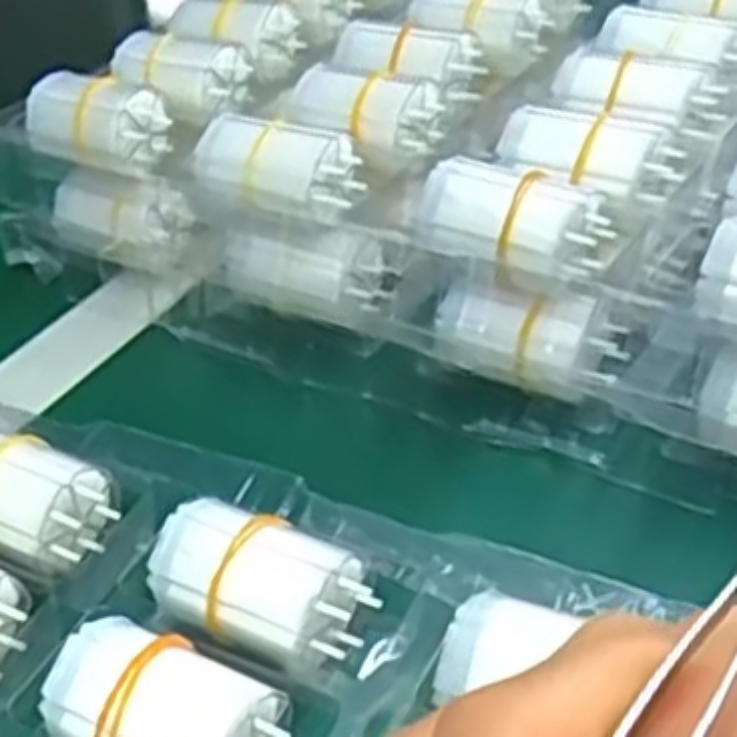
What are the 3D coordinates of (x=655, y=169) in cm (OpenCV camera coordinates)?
(10.1, -7.0, 44.6)

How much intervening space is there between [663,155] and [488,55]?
12.4 centimetres

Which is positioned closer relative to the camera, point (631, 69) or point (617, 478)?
point (617, 478)

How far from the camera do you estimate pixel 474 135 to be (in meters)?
0.54

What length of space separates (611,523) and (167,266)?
8.33 inches

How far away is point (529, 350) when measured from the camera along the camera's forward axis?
1.401ft

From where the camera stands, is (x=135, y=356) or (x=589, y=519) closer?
(x=589, y=519)

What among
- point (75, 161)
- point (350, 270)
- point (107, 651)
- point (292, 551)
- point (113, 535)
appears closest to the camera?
point (107, 651)

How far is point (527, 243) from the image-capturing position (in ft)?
1.37

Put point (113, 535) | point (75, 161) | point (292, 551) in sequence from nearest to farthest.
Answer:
point (292, 551) → point (113, 535) → point (75, 161)

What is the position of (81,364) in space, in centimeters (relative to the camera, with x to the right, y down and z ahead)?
(-12.0, -0.2, 49.4)

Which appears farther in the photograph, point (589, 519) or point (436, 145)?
point (436, 145)

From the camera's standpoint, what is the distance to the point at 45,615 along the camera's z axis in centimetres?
35.1

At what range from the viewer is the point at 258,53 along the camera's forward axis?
1.835 feet

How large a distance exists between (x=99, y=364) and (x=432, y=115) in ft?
0.55

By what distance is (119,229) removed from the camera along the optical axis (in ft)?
1.69

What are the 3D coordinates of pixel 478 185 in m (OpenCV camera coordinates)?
(0.037, -0.063, 0.426)

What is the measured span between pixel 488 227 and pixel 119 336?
0.17 m

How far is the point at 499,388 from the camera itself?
1.438 ft

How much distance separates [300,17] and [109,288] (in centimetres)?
17.3

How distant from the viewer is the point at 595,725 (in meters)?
0.14

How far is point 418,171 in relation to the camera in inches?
19.24
